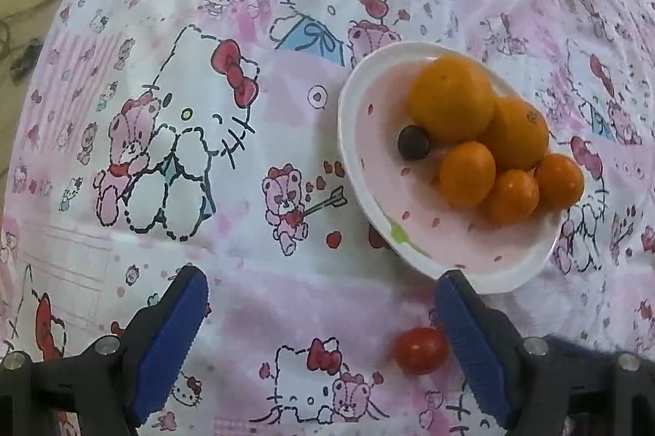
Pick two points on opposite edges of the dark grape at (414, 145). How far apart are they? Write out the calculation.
Physical size ≈ 2.5 cm
Edges: (409, 125), (419, 160)
Size in pixels = sqrt((419 - 409)^2 + (160 - 125)^2) = 36 px
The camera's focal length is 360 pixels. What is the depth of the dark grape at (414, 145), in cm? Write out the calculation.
Depth = focal length * physical size / size in pixels = 360 * 2.5 / 36 = 25.0 cm
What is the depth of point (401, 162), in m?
0.247
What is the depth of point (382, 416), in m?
0.175
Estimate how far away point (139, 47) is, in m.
0.220
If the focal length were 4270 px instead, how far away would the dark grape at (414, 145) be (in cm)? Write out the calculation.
Depth = focal length * physical size / size in pixels = 4270 * 2.5 / 36 = 296.5 cm
